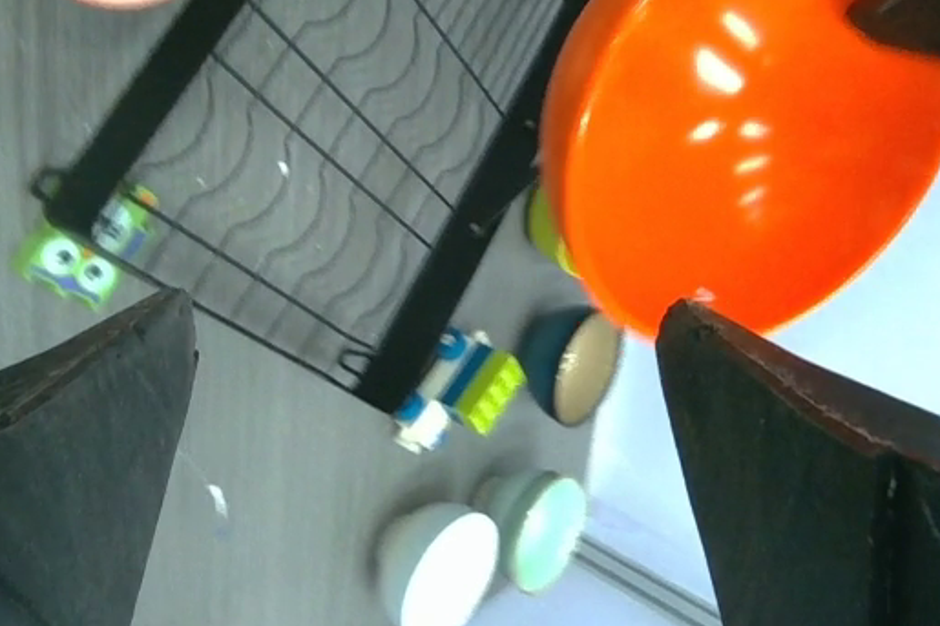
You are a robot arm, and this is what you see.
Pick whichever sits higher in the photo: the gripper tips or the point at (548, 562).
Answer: In the photo, the gripper tips appear higher than the point at (548, 562).
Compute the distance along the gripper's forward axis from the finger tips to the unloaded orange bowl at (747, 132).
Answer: 7.3 centimetres from the fingertips.
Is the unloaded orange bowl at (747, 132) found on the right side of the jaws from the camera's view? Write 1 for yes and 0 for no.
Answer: 1
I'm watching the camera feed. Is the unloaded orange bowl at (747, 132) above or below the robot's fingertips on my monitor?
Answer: In the shot, the unloaded orange bowl at (747, 132) is above the robot's fingertips.
